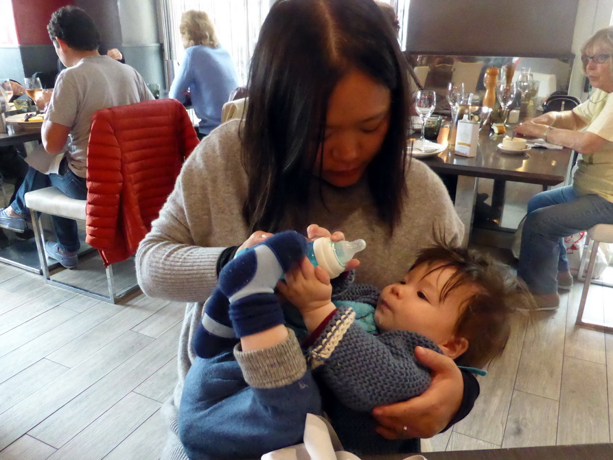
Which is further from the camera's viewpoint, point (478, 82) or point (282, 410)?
point (478, 82)

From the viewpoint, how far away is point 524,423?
1.77 meters

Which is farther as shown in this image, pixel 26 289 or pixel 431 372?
pixel 26 289

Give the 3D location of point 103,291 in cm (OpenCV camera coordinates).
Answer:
(-112, 34, 263)

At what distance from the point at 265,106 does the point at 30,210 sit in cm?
235

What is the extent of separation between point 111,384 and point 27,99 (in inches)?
90.5

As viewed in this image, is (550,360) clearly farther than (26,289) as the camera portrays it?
No

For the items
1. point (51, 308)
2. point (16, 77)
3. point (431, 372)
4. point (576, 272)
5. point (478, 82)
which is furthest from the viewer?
point (16, 77)

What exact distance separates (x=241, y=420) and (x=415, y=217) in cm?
54

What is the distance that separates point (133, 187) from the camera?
211 centimetres

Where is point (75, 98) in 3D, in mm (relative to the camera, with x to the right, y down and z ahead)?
(-1120, -638, 2329)

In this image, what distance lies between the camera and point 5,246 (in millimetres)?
3140

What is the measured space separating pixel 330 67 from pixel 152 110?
1544mm

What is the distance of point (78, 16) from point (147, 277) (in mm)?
2177

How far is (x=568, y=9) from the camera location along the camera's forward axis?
3.28m

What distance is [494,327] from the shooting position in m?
0.90

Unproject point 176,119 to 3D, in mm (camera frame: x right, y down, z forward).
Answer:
(-602, -514, 2227)

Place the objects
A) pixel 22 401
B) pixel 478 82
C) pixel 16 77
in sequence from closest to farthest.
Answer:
pixel 22 401 < pixel 478 82 < pixel 16 77

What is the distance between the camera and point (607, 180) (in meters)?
2.31

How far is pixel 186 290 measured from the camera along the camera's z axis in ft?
2.84

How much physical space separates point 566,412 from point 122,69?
261cm

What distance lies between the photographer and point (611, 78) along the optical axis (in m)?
2.31

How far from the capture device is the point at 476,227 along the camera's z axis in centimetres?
335
